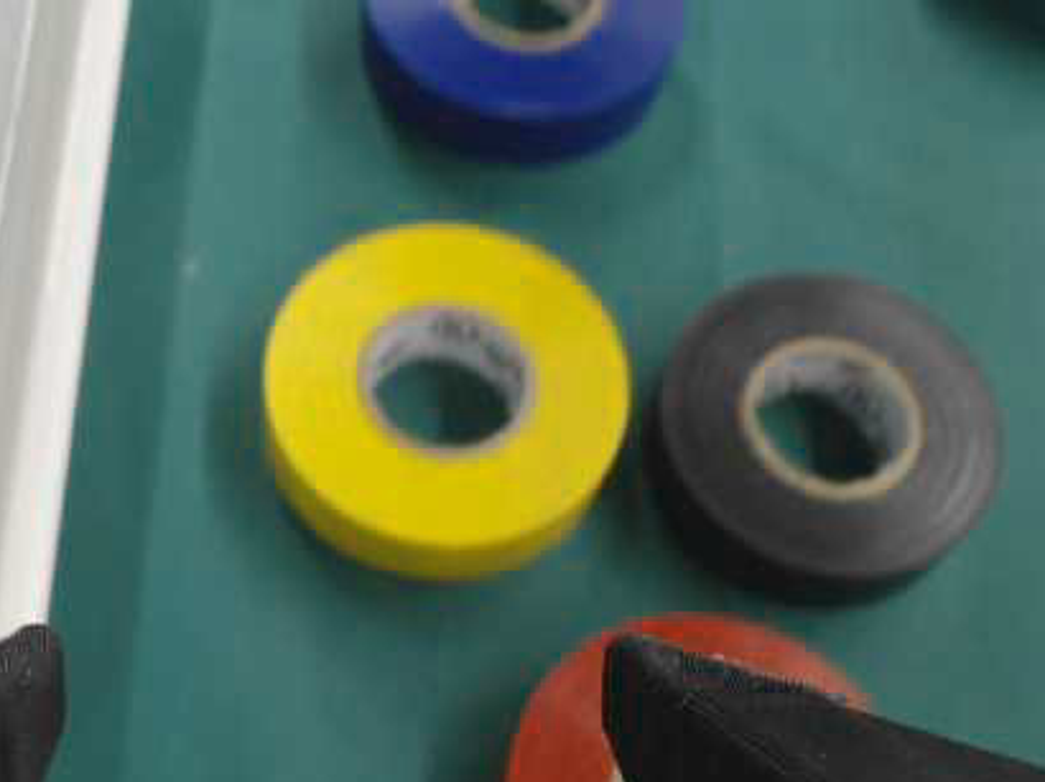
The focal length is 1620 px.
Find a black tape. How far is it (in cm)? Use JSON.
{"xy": [816, 536], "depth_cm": 32.1}
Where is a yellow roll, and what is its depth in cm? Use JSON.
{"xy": [460, 294], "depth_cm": 34.1}
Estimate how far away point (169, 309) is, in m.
0.35
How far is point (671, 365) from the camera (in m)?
0.34
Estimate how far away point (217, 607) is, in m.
0.33
